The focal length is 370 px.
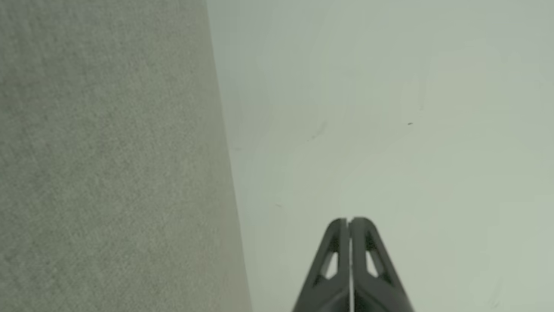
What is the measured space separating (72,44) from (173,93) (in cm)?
9.5

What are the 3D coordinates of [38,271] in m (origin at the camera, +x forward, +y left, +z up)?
(0.155, 0.093, -0.046)

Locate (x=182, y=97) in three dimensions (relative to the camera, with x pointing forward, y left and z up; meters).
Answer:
(0.288, 0.067, 0.041)

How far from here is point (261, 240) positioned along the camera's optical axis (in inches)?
30.55

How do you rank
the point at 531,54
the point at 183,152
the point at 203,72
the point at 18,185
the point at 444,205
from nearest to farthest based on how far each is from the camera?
the point at 18,185 < the point at 183,152 < the point at 203,72 < the point at 531,54 < the point at 444,205

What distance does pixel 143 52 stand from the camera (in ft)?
0.781

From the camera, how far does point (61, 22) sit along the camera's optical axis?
0.176 metres

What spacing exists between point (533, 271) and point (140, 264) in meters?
0.752

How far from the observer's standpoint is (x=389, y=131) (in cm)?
64.6

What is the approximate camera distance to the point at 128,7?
22.5 cm

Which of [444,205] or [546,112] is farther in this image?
[444,205]

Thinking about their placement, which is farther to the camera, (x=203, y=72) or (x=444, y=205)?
(x=444, y=205)

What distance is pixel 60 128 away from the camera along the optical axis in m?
0.171

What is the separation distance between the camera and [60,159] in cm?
17.0

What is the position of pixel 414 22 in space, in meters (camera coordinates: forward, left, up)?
(0.575, -0.217, 0.211)

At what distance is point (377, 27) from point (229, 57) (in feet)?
0.798

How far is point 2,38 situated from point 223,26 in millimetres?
497

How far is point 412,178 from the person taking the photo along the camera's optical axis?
2.216 feet

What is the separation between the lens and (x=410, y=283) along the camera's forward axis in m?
0.755

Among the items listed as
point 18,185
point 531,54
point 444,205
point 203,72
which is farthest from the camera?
point 444,205

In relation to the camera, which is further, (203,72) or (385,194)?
(385,194)

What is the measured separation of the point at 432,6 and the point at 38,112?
22.21 inches

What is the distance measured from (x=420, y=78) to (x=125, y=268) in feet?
1.793
